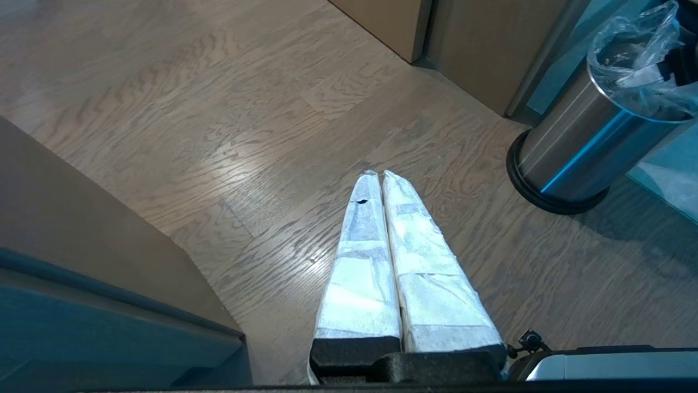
[INFO] the steel bin near <578, 147> z-depth (m): 0.641
[INFO] closer one (the spot at pixel <621, 131>, the spot at pixel <307, 321>): spot at pixel <621, 131>
[INFO] the spot at pixel <530, 213> distance to camera (m): 0.797
[INFO] the spot at pixel <216, 158>/the spot at pixel <72, 75> closer to camera: spot at pixel <216, 158>
[INFO] the spot at pixel <69, 172>-the spot at pixel <122, 90> closer to camera: spot at pixel <69, 172>
